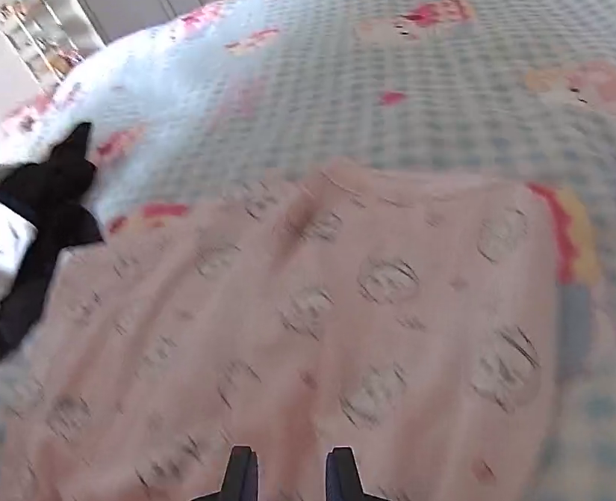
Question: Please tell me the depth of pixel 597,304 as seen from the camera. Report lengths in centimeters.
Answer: 25.1cm.

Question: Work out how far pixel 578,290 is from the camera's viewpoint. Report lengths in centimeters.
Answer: 26.4cm.

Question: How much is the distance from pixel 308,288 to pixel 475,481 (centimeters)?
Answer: 18.9cm.

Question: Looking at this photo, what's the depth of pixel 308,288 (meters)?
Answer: 0.342m.

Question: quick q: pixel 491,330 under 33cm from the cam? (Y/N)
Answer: Y.

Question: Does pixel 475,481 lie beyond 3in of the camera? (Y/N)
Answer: Y.

